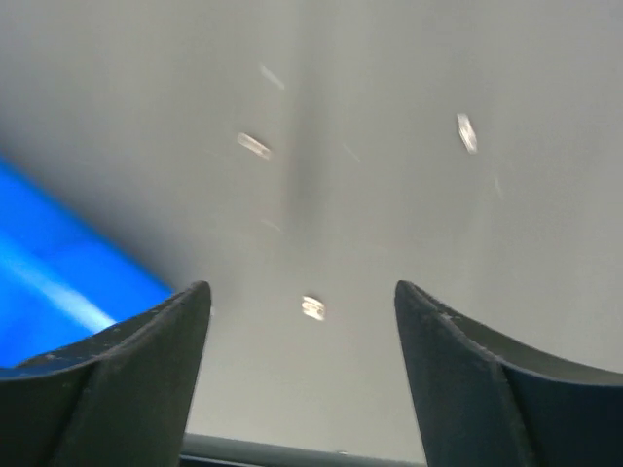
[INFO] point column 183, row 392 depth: 0.11 m
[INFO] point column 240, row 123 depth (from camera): 0.28 m
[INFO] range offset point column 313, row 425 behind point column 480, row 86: 0.06 m
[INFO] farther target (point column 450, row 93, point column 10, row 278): Point column 10, row 278
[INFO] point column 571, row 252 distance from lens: 0.28 m
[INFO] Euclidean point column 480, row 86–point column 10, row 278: 0.39 m
